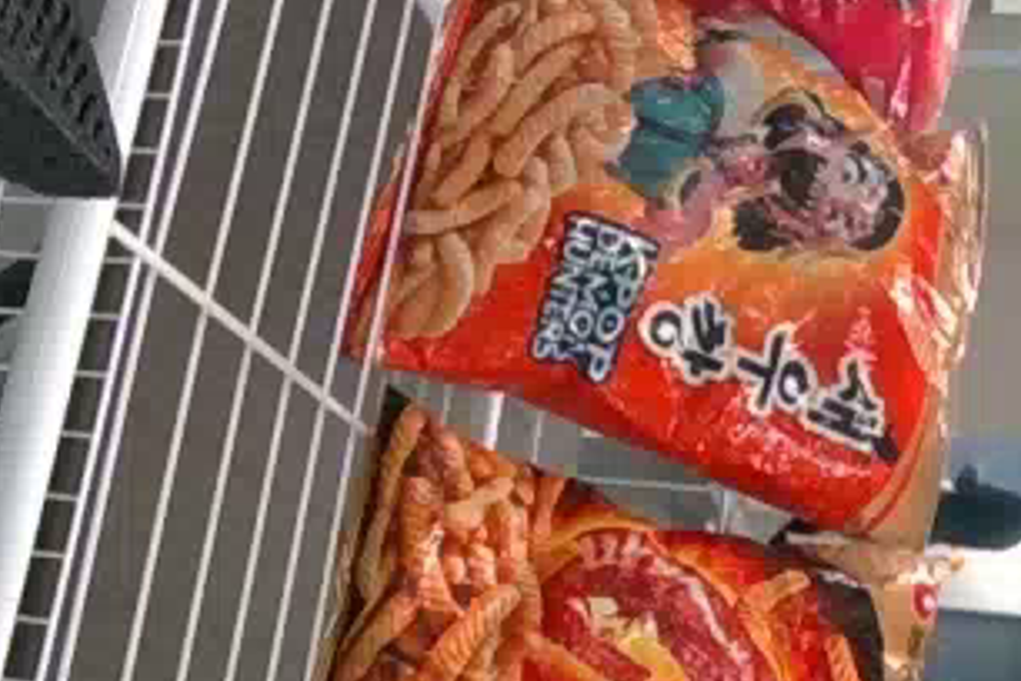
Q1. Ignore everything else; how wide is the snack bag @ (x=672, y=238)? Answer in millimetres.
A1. Approx. 193 mm.

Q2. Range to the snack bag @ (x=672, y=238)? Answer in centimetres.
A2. Approx. 43.2 cm.

